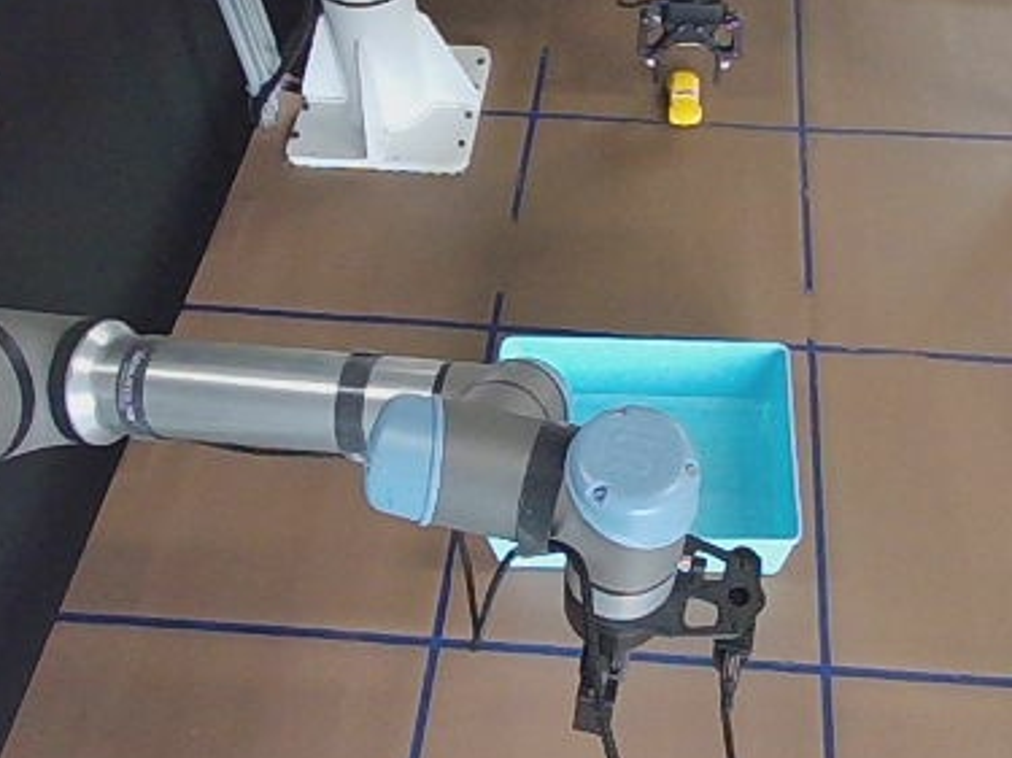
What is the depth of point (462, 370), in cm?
71.0
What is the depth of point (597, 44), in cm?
157.7
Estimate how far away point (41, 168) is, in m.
1.089
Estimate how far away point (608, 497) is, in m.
0.538
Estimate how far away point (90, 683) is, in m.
1.001
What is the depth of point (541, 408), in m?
0.664
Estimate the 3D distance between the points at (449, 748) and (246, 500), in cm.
36.9
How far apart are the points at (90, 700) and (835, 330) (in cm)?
92.0
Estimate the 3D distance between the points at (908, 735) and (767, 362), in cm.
41.6
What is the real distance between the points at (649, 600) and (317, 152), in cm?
101.0
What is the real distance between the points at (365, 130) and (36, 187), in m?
0.452
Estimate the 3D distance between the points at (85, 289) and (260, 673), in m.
0.531
